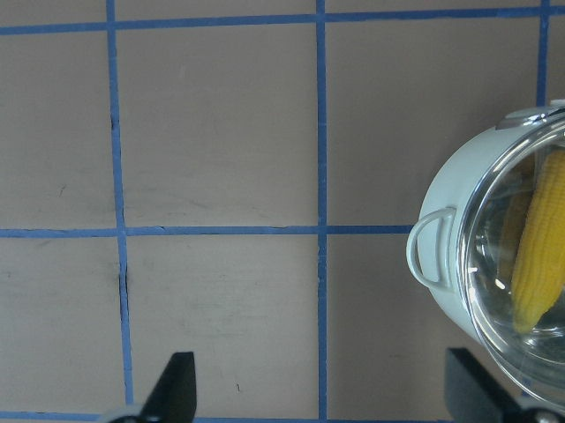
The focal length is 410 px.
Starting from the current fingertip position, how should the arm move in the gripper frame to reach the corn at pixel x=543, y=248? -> Right: 0.227 m, up: 0.002 m, forward: 0.218 m.
